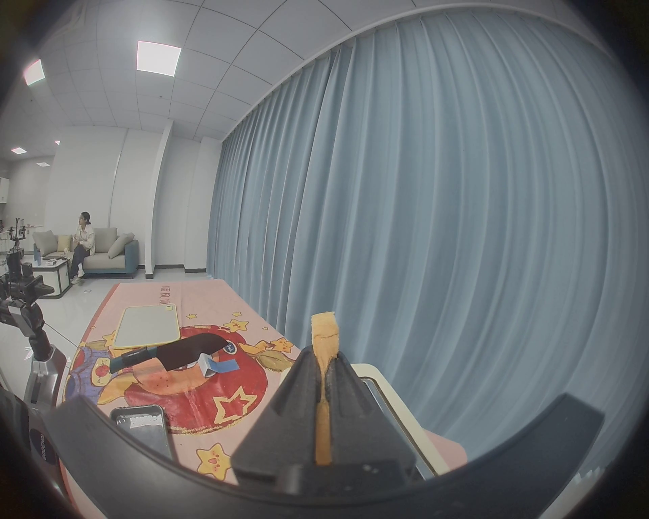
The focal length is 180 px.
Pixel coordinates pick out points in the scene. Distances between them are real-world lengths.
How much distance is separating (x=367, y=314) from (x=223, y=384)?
70.7 centimetres

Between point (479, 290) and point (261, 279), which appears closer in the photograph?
point (479, 290)

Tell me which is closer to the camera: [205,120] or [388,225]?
[388,225]

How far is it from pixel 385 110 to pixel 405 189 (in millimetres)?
512

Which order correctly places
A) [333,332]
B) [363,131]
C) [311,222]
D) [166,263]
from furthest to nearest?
[166,263] > [311,222] > [363,131] > [333,332]

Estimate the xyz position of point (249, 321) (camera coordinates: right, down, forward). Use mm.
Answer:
(-258, 214, 558)

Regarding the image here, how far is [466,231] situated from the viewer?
565mm

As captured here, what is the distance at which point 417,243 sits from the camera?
0.692m

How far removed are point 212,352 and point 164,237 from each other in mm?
3903

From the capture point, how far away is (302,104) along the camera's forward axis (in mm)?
1190

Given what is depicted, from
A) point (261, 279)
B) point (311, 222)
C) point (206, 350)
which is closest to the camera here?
point (206, 350)

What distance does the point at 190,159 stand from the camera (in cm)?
284.1

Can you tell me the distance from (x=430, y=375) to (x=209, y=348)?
84.8 cm

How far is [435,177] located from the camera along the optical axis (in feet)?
1.985

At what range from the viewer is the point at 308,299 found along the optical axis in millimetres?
1170

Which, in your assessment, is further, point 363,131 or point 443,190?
point 363,131

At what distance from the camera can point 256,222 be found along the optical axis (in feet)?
5.469

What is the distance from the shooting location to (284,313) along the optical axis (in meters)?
1.290

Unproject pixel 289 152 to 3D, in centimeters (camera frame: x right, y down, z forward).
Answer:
(-29.5, -89.7, 132.1)

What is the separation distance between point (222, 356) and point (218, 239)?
9.094 ft

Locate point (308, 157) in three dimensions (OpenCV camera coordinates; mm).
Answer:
(-110, -713, 1131)

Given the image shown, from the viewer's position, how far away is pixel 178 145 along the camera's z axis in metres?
2.599

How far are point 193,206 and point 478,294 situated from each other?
13.839ft
